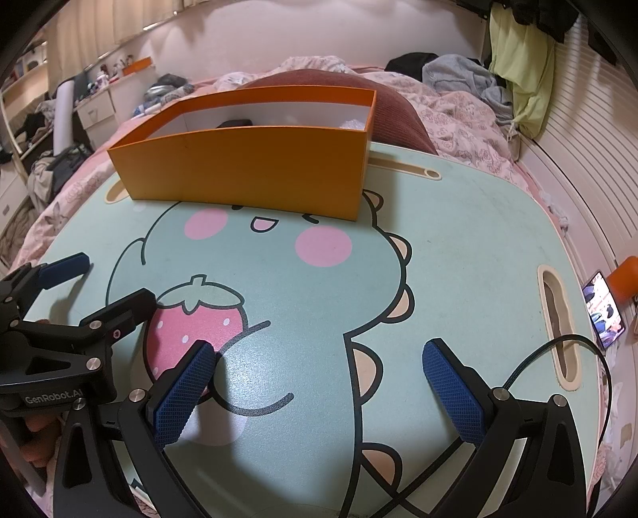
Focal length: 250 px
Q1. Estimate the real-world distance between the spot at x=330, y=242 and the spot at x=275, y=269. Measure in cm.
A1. About 4.0 cm

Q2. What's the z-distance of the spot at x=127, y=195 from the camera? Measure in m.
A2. About 0.212 m

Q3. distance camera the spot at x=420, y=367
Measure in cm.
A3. About 10.8 cm

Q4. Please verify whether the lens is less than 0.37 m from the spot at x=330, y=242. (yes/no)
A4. Yes

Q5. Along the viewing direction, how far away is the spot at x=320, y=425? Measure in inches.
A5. About 3.7 in

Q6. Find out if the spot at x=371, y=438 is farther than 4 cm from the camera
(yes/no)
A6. Yes

